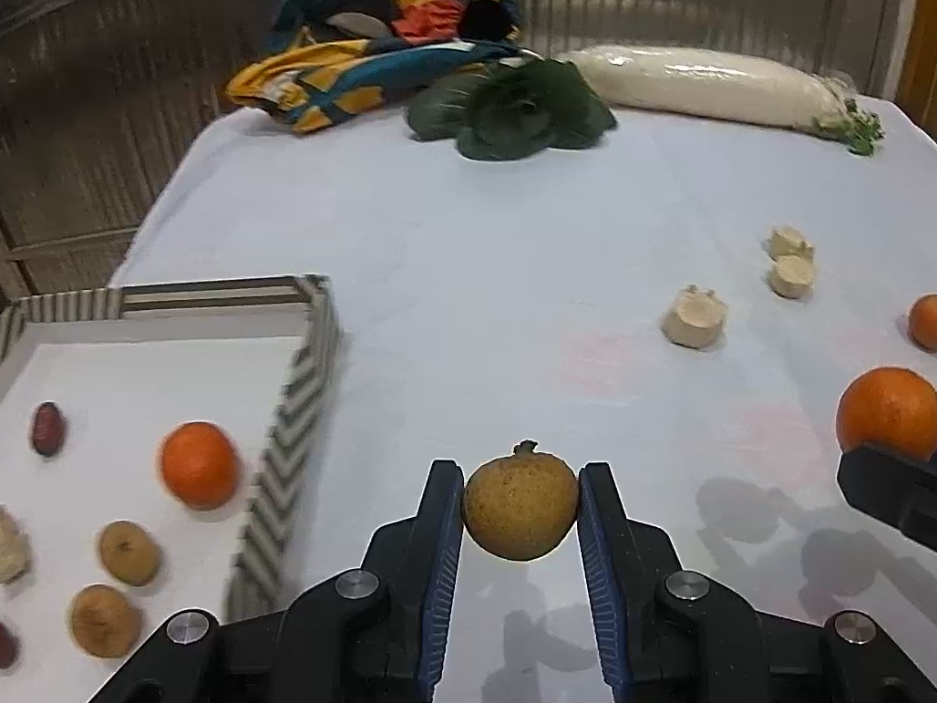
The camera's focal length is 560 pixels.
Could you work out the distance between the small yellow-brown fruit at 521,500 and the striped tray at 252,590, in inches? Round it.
around 4 inches

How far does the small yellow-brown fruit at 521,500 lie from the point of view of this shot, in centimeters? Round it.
around 11 centimeters

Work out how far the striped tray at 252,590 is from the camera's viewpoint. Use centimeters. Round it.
around 15 centimeters

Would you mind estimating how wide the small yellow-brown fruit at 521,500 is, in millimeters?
around 25 millimeters

